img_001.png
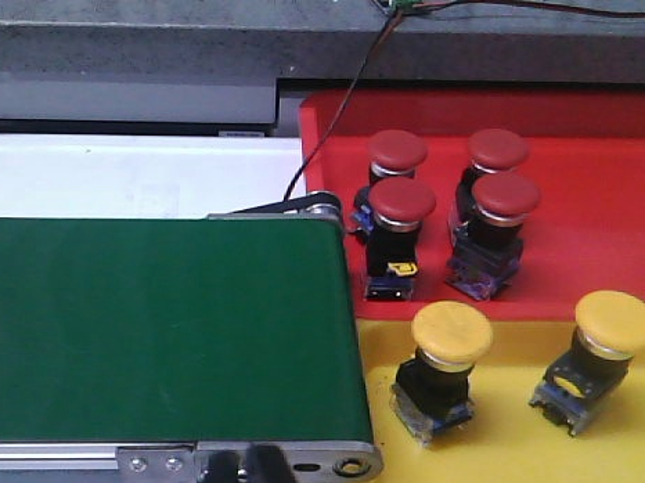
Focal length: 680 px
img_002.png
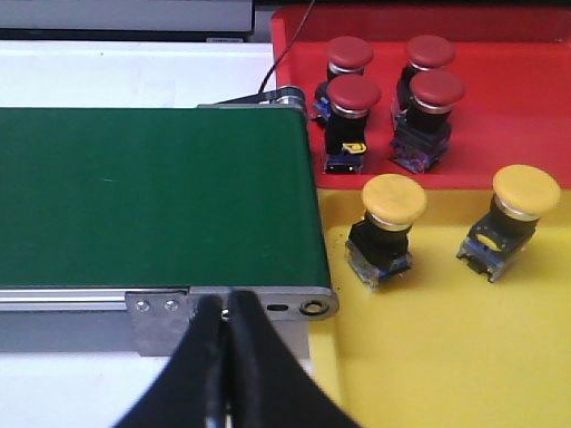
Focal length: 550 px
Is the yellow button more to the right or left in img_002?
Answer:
right
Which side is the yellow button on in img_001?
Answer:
right
